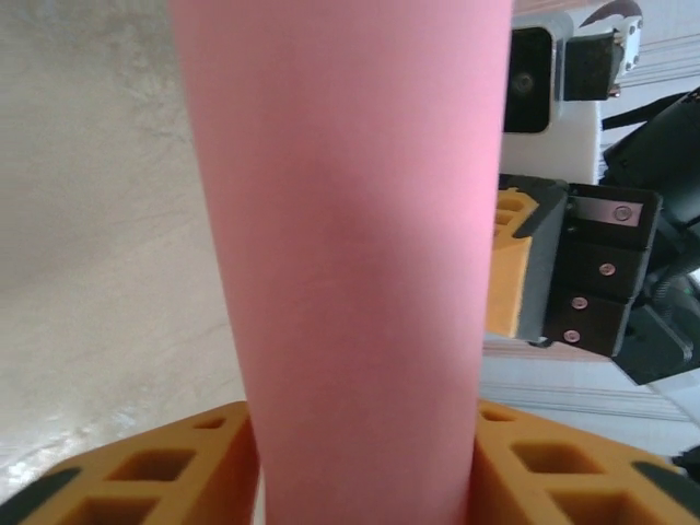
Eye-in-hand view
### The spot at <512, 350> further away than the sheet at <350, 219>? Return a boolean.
true

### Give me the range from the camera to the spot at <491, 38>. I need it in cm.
4.7 cm

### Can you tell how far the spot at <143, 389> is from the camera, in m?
0.254 m

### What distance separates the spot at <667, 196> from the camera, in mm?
212 mm

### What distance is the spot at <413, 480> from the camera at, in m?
0.063 m

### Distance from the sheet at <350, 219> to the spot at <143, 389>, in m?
0.252 m

